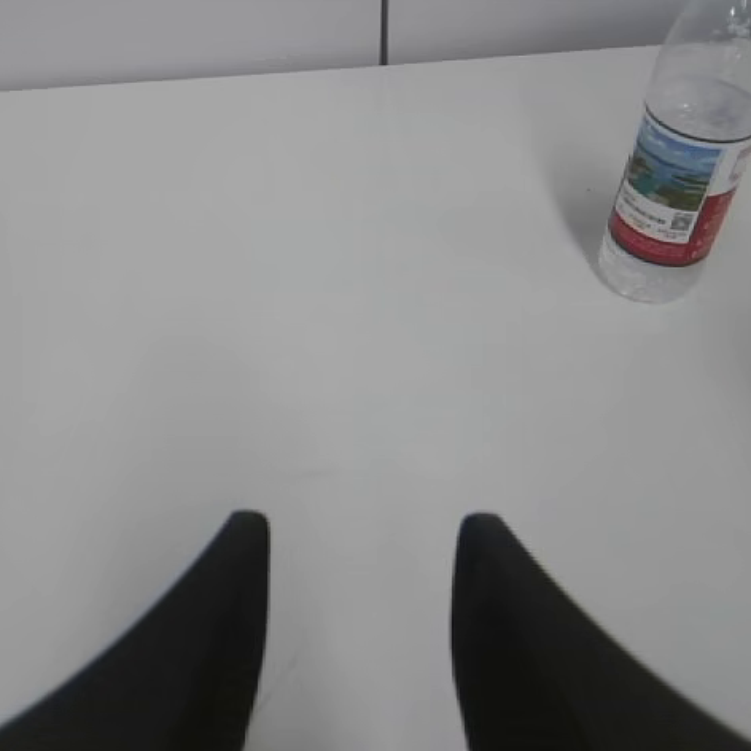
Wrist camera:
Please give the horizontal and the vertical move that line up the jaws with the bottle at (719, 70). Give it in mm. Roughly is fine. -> 173 millimetres right, 59 millimetres up.
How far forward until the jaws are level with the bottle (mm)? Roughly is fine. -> 303 millimetres.
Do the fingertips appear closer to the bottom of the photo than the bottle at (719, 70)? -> Yes.
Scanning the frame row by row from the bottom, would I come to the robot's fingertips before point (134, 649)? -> No.
